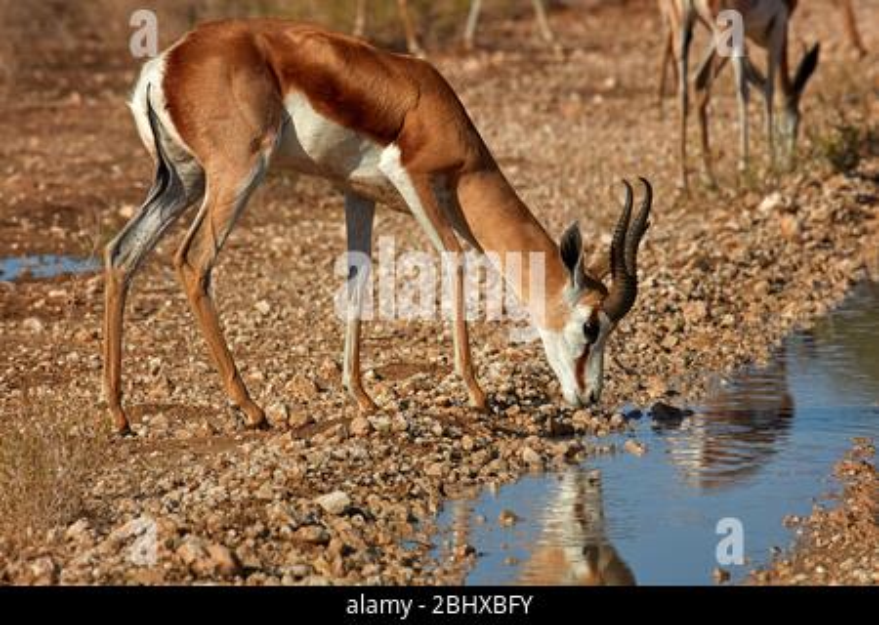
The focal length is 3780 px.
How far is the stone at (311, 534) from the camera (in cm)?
1122.5
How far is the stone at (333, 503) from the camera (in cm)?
1173.6
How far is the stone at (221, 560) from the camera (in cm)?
1056.4
